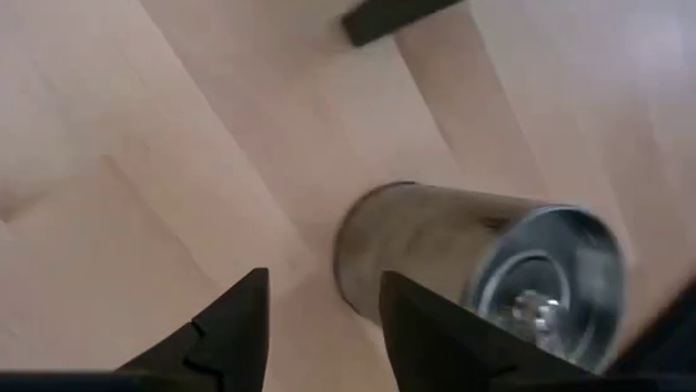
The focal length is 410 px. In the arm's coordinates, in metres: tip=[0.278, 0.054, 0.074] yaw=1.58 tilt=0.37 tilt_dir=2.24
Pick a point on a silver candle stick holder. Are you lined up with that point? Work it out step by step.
Silver candle stick holder: at (464, 278)
Going straight down, the gripper lands at: (259, 236)
Gap right in the image ≈ 0.050 m
Gap up in the image ≈ -0.003 m
Image right, in the arm's axes = (cos(yaw), sin(yaw)) = (cos(1.58), sin(1.58)) = (-0.009, 1.000)
Image up, in the arm's axes = (-sin(yaw), cos(yaw)) = (-1.000, -0.009)
Move = gap right × image right + gap up × image up = 0.050 × (-0.009, 1.000) + (-0.003) × (-1.000, -0.009) = (0.003, 0.050) m
Target = tip + move = (0.278, 0.054) + (0.003, 0.050) = (0.281, 0.104) m
Length of the move = √(0.003² + 0.050²) = 0.050 m
Lined up (within 0.02 m)? 0.050 ≥ 0.02, so no
